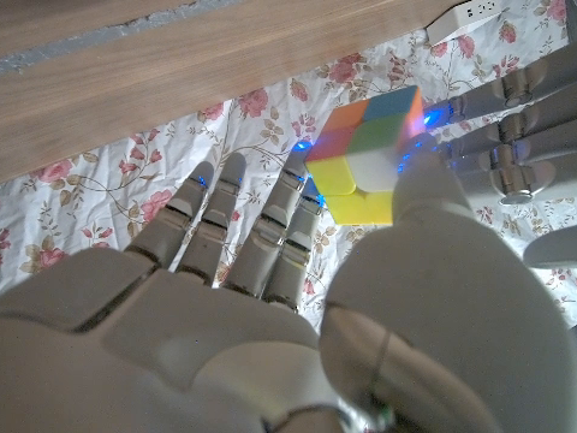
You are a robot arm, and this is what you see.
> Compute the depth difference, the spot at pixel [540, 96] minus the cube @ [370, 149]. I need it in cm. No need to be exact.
Looks like 5 cm.
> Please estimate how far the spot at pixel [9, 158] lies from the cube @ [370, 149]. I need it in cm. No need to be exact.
approx 46 cm
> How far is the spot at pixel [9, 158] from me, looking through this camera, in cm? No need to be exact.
That's 33 cm.
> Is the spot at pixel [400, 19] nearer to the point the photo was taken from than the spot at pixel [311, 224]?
no
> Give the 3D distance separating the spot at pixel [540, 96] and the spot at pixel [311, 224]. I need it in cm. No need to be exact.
My estimate is 15 cm.
